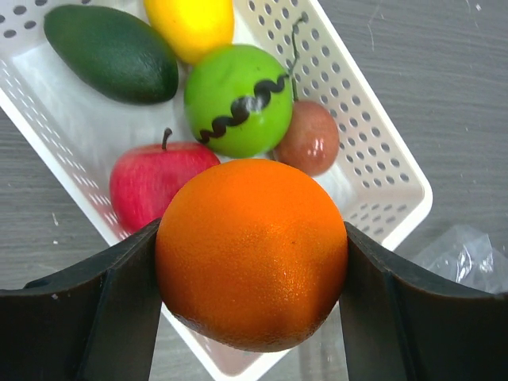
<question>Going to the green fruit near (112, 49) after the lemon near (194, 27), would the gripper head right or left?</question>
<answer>Left</answer>
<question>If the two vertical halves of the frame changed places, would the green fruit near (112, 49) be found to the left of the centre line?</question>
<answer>No</answer>
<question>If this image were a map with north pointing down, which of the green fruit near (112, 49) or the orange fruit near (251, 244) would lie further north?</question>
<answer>The orange fruit</answer>
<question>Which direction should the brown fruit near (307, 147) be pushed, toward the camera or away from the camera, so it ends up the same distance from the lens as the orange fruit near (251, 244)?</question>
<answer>Toward the camera</answer>
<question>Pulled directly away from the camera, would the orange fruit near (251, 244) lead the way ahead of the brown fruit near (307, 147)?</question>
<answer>No</answer>
